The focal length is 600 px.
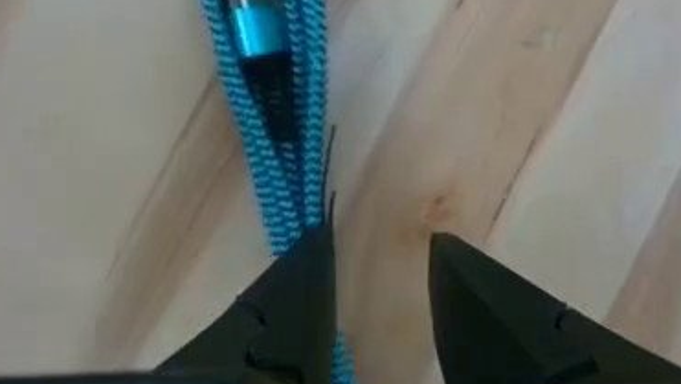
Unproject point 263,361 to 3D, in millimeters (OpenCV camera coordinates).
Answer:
(-8, 17, 63)

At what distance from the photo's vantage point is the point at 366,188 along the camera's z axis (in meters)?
0.15

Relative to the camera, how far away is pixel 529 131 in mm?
162

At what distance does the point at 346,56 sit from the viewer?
14.7cm

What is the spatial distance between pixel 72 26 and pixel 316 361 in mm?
101

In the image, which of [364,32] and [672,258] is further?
[672,258]

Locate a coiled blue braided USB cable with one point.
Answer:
[267, 92]

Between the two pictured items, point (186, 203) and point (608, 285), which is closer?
point (186, 203)

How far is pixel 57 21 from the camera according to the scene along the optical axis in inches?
5.14

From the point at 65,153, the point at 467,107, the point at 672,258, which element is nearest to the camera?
the point at 65,153

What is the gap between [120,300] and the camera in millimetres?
144

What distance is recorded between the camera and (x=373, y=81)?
15.0 cm

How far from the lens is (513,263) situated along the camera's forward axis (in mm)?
167

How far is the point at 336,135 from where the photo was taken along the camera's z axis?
150 millimetres

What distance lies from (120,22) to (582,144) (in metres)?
0.13

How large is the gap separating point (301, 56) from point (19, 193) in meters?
0.07

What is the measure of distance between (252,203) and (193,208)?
0.047 ft

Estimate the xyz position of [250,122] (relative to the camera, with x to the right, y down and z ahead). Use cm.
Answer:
(-2.0, -1.5, 12.9)
